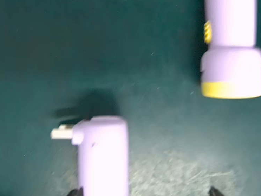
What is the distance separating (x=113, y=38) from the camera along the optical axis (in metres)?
0.19

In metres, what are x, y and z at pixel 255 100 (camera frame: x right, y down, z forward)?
(0.115, 0.002, 0.209)

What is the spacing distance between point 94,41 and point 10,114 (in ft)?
0.27

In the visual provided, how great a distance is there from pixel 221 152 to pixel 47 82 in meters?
0.16

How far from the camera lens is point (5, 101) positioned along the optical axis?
188 mm

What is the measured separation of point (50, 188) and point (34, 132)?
0.04m

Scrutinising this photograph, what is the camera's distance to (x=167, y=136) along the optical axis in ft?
0.67

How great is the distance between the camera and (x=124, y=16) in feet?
0.61

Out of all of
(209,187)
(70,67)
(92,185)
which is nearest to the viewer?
(92,185)

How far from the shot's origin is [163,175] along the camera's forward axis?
8.24 inches

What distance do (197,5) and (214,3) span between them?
0.082 feet

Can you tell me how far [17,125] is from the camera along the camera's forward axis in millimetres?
191

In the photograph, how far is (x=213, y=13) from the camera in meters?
0.17

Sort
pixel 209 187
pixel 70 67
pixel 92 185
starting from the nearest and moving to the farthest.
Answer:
pixel 92 185 < pixel 70 67 < pixel 209 187

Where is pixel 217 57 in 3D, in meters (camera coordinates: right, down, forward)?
(0.065, -0.028, 0.167)

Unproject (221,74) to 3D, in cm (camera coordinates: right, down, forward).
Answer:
(6.7, -1.6, 16.6)

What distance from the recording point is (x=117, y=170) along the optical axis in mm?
169

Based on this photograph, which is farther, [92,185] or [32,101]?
[32,101]

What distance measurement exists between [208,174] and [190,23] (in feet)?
0.41

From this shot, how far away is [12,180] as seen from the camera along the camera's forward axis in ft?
0.65

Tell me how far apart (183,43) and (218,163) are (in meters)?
0.10

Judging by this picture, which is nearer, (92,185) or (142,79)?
(92,185)
